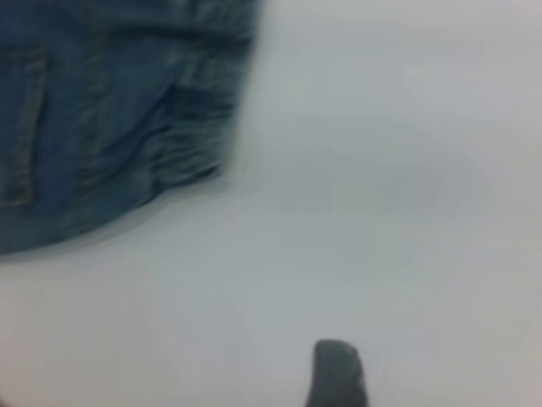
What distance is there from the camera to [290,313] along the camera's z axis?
0.392 metres

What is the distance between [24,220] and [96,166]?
2.18 inches

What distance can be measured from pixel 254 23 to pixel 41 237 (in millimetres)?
196

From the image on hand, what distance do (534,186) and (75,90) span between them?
292 millimetres

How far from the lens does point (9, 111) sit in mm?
451

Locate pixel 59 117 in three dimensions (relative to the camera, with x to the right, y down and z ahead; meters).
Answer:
(-0.138, -0.056, 0.445)

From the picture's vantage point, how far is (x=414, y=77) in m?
0.431

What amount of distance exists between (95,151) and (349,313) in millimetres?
189

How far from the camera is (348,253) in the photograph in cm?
40.0

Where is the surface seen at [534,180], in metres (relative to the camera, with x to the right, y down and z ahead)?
(0.152, -0.013, 0.401)

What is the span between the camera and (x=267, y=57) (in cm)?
44.6

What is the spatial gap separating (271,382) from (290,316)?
3.8 centimetres

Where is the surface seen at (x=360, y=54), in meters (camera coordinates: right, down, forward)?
(0.057, -0.095, 0.440)

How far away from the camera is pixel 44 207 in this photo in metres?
0.427

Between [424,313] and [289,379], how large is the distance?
8.4cm

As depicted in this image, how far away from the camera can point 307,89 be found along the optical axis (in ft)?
1.431

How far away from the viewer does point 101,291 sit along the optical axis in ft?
1.339

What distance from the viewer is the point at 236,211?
415mm
